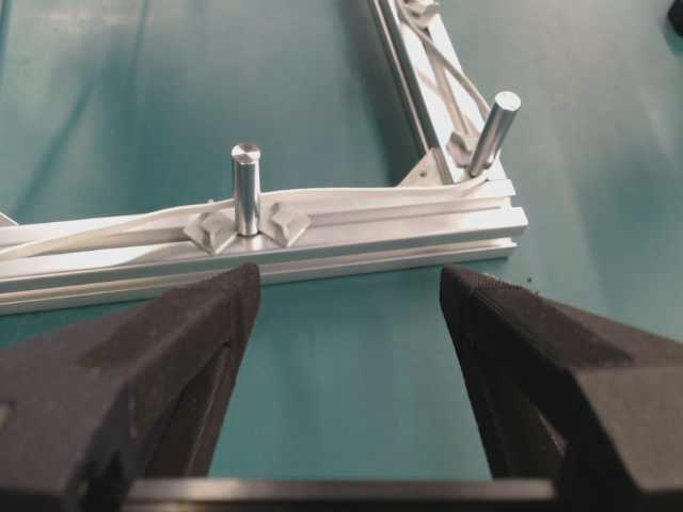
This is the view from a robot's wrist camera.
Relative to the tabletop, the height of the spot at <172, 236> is 0.03 meters.
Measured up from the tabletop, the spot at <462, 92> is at 0.03 meters.
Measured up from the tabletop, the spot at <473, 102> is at 0.03 meters.
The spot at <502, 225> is 0.03 meters above the tabletop.
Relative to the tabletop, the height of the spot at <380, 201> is 0.03 meters.
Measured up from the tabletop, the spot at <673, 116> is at 0.00 meters.
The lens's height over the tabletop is 0.29 meters.
